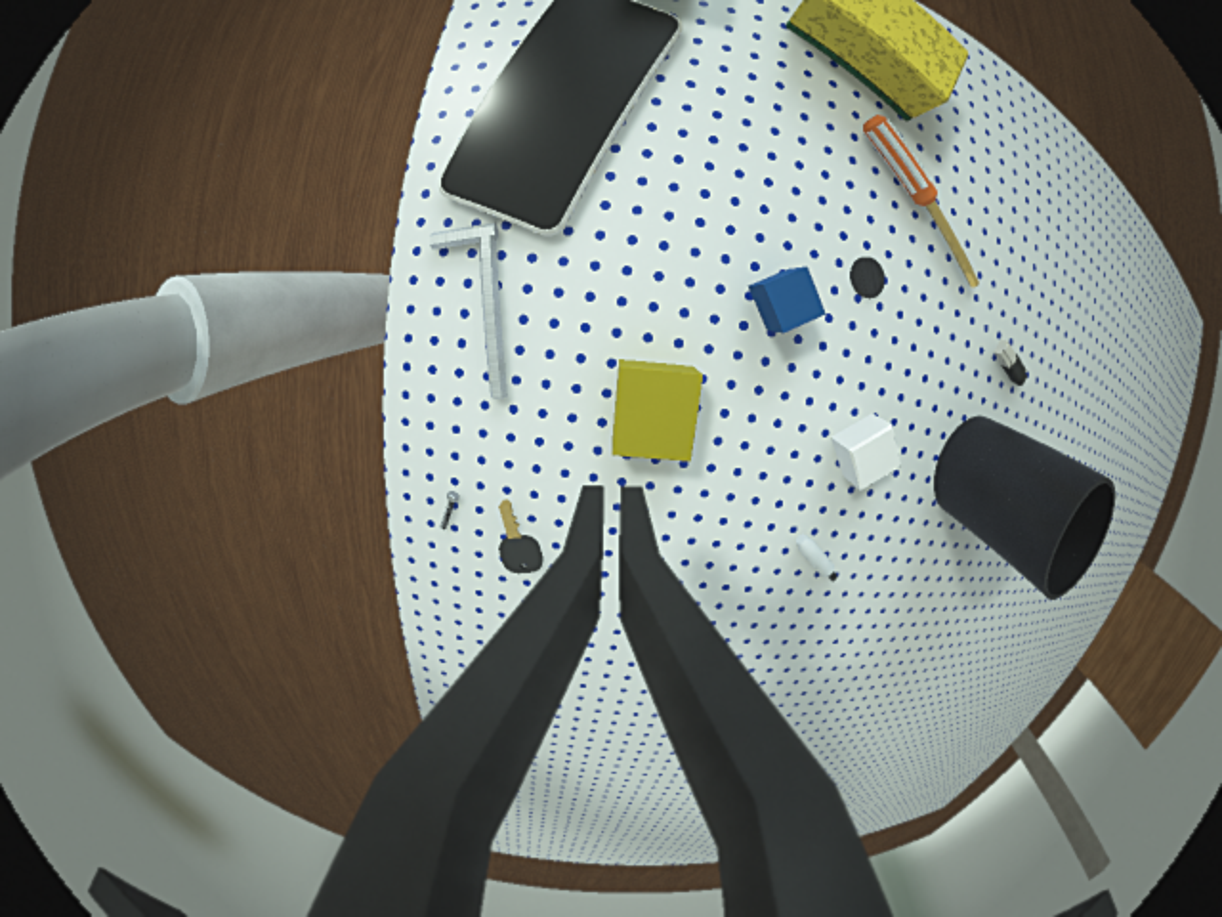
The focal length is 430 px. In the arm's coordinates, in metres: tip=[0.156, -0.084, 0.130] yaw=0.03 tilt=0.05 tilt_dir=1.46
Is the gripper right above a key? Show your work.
Key: at (518, 545)
Where the gripper would land: (612, 415)
Gap right in the picture ~ -0.052 m
Gap up in the picture ~ -0.076 m
Picture right, in the arm's axes = (cos(yaw), sin(yaw)) = (cos(0.03), sin(0.03)) = (1.000, 0.030)
Picture up, in the arm's axes = (-sin(yaw), cos(yaw)) = (-0.030, 1.000)
Move = gap right * picture right + gap up * picture up = -0.052 * (1.000, 0.030) + (-0.076) * (-0.030, 1.000) = (-0.050, -0.078) m
New position = tip + move = (0.156, -0.084) + (-0.050, -0.078) = (0.106, -0.162) m
Length of the move = sqrt((-0.050)**2 + (-0.078)**2) = 0.093 m
Lined up (within 0.02 m)? 0.093 >= 0.02, so no
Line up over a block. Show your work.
Block: at (655, 409)
Where the gripper would land: (612, 415)
Gap right in the picture ~ 0.019 m
Gap up in the picture ~ 0.009 m
Picture right, in the arm's axes = (cos(yaw), sin(yaw)) = (cos(0.03), sin(0.03)) = (1.000, 0.030)
Picture up, in the arm's axes = (-sin(yaw), cos(yaw)) = (-0.030, 1.000)
Move = gap right * picture right + gap up * picture up = 0.019 * (1.000, 0.030) + 0.009 * (-0.030, 1.000) = (0.019, 0.010) m
New position = tip + move = (0.156, -0.084) + (0.019, 0.010) = (0.175, -0.074) m
Length of the move = sqrt(0.019**2 + 0.010**2) = 0.021 m
Lined up before the move (within 0.02 m)? 0.021 >= 0.02, so no
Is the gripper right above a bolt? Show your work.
Bolt: at (451, 499)
Where the gripper would land: (612, 415)
Gap right in the picture ~ -0.088 m
Gap up in the picture ~ -0.046 m
Picture right, in the arm's axes = (cos(yaw), sin(yaw)) = (cos(0.03), sin(0.03)) = (1.000, 0.030)
Picture up, in the arm's axes = (-sin(yaw), cos(yaw)) = (-0.030, 1.000)
Move = gap right * picture right + gap up * picture up = -0.088 * (1.000, 0.030) + (-0.046) * (-0.030, 1.000) = (-0.087, -0.049) m
New position = tip + move = (0.156, -0.084) + (-0.087, -0.049) = (0.069, -0.133) m
Length of the move = sqrt((-0.087)**2 + (-0.049)**2) = 0.100 m
Lined up (within 0.02 m)? 0.100 >= 0.02, so no
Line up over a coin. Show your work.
Coin: at (867, 277)
Where the gripper would land: (612, 415)
Gap right in the picture ~ 0.134 m
Gap up in the picture ~ 0.082 m
Picture right, in the arm's axes = (cos(yaw), sin(yaw)) = (cos(0.03), sin(0.03)) = (1.000, 0.030)
Picture up, in the arm's axes = (-sin(yaw), cos(yaw)) = (-0.030, 1.000)
Move = gap right * picture right + gap up * picture up = 0.134 * (1.000, 0.030) + 0.082 * (-0.030, 1.000) = (0.132, 0.086) m
New position = tip + move = (0.156, -0.084) + (0.132, 0.086) = (0.288, 0.002) m
Length of the move = sqrt(0.132**2 + 0.086**2) = 0.158 m
Lined up before the move (within 0.02 m)? 0.158 >= 0.02, so no
